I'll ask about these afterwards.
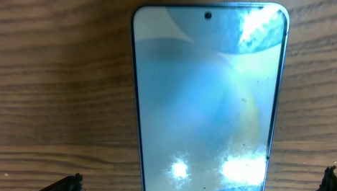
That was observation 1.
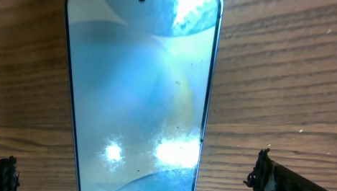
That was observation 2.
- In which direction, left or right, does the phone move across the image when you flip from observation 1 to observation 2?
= left
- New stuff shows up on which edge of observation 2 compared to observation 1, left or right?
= right
